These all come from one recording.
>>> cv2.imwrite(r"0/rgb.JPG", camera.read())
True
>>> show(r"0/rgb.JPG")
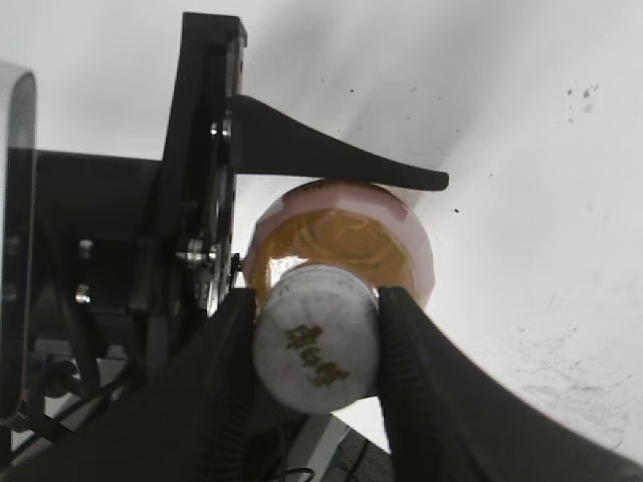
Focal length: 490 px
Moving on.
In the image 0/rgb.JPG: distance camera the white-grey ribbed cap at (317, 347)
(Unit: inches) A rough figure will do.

4

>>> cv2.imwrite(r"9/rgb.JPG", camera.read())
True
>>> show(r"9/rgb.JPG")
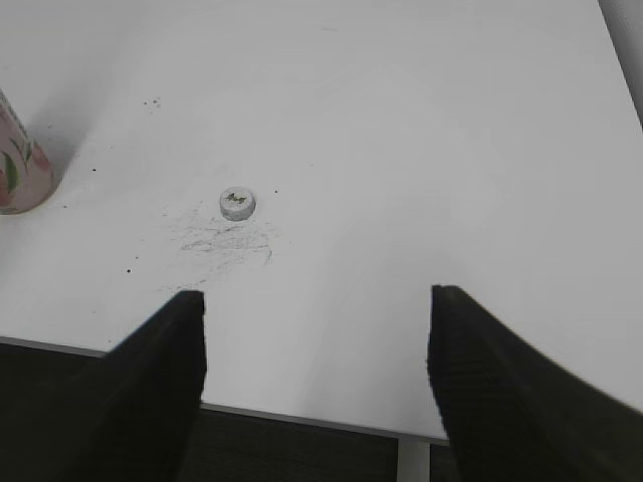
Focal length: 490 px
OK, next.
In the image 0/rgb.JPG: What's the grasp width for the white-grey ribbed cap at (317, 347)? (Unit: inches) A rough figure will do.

1

